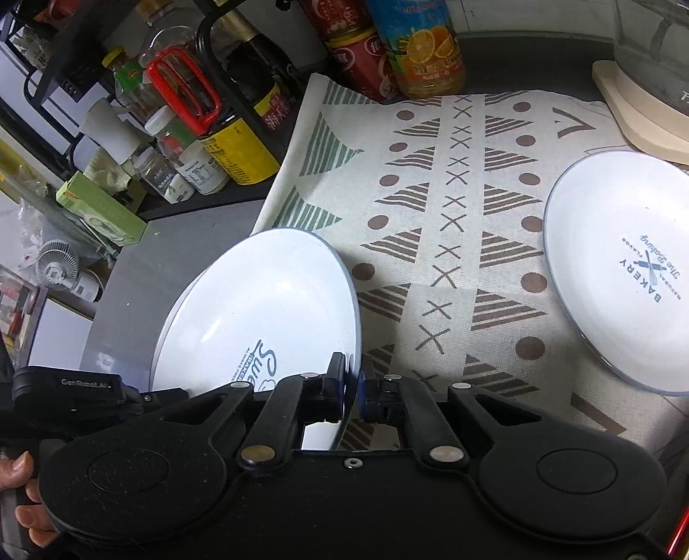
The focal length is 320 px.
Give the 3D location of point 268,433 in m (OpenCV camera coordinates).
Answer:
(-0.019, 0.033, 0.063)

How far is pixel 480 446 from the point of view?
0.06 meters

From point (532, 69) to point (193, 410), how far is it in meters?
0.41

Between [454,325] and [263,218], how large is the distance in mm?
189

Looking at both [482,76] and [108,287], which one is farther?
[108,287]

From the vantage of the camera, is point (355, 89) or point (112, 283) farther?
point (112, 283)

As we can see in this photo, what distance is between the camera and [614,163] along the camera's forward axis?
164 millimetres

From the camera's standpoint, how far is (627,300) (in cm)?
14.8

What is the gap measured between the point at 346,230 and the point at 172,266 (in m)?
0.25

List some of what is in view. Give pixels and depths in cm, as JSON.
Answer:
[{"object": "white plate", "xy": [259, 310], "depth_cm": 21.2}, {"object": "patterned cloth", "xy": [452, 224], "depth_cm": 22.7}, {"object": "orange juice bottle", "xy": [422, 43], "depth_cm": 24.1}]

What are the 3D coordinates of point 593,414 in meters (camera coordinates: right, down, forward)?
(0.138, 0.075, 0.134)

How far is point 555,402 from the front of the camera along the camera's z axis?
0.482 feet

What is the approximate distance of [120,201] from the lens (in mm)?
438

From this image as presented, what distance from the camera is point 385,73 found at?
311mm

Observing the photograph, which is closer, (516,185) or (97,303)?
(516,185)

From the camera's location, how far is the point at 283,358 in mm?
191

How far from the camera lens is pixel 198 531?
33 mm

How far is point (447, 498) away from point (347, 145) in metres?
0.32
